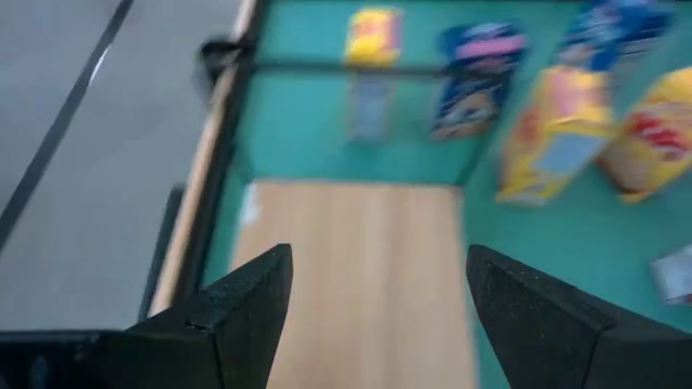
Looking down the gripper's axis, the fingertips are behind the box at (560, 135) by 181 millimeters.
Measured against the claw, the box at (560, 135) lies right.
